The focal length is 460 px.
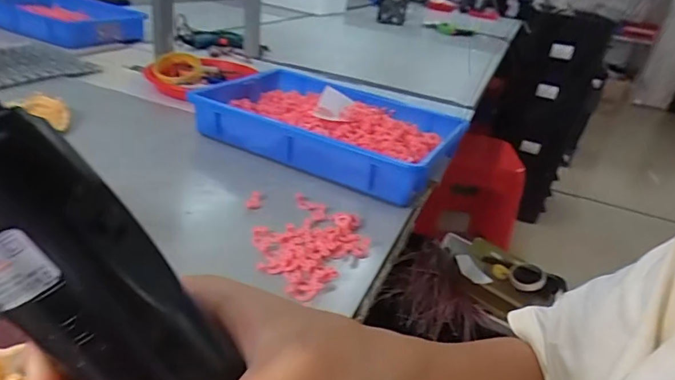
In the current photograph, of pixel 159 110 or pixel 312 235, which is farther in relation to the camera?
pixel 159 110

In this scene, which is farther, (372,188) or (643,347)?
(372,188)

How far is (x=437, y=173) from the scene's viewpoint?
652mm

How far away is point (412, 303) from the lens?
3.978ft

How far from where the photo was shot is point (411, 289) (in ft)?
4.086

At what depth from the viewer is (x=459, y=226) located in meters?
2.198

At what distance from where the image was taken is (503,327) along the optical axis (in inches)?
47.51

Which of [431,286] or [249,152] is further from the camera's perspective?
[431,286]

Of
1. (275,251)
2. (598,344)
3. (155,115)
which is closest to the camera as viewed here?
(598,344)

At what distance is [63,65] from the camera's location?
907 mm

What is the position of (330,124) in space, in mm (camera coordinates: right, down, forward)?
(-10, -95, 670)

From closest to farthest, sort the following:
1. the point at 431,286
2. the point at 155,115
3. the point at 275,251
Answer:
the point at 275,251 → the point at 155,115 → the point at 431,286

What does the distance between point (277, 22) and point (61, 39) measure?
44.63 inches

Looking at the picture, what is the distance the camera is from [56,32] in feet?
3.466

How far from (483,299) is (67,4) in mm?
1408

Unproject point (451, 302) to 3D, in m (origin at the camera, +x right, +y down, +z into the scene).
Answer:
(0.300, 0.297, 1.212)

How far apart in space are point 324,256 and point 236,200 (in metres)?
0.150

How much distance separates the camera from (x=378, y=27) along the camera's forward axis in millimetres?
2253

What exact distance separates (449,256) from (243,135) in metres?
0.953

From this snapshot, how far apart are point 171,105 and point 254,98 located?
145mm

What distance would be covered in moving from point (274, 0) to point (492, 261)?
176.2 cm

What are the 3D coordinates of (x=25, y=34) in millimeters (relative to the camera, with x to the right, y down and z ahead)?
(-744, -371, 1080)

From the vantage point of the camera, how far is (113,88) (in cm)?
84.4
